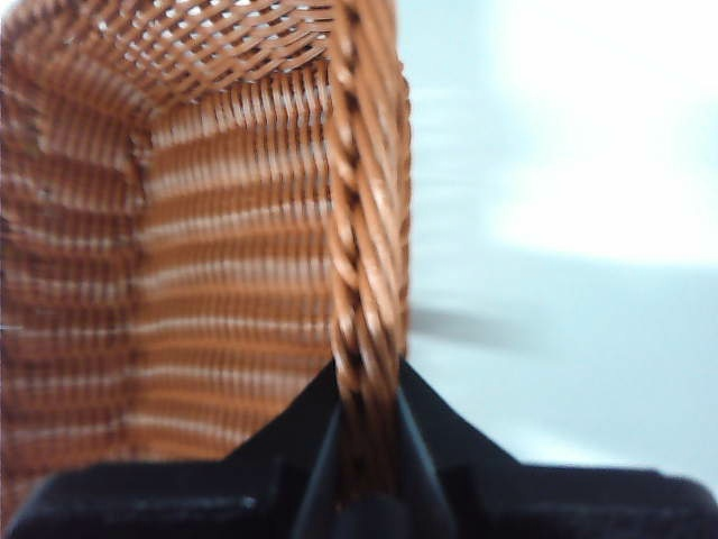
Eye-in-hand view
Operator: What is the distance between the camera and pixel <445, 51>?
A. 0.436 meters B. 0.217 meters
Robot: B
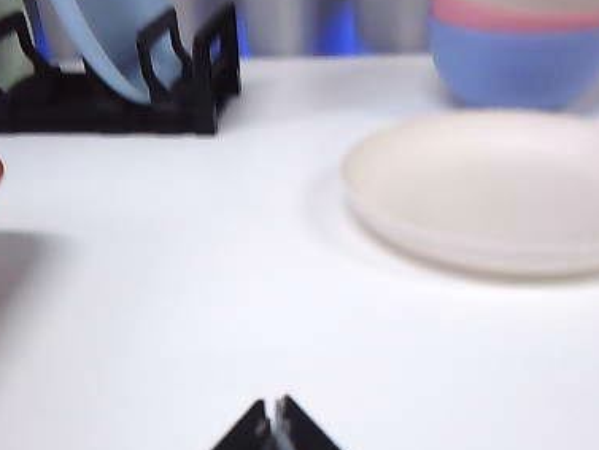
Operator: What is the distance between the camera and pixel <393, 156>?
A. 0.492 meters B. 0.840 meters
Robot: A
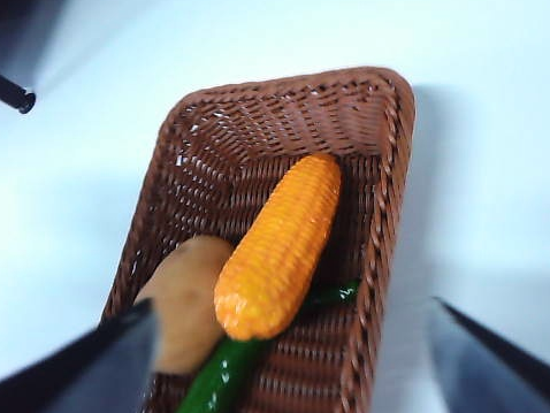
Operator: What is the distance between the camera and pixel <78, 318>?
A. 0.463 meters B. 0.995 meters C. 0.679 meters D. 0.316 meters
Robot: A
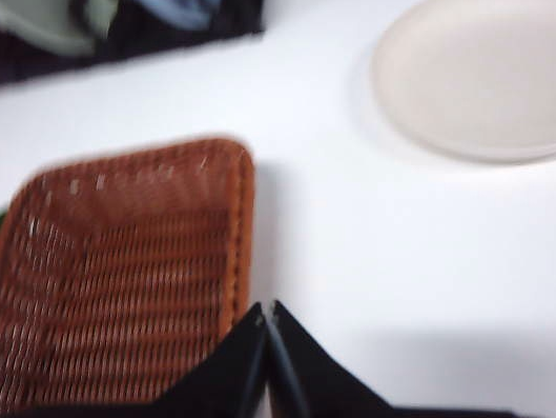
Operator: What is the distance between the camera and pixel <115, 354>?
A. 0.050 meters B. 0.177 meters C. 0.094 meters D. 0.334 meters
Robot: D
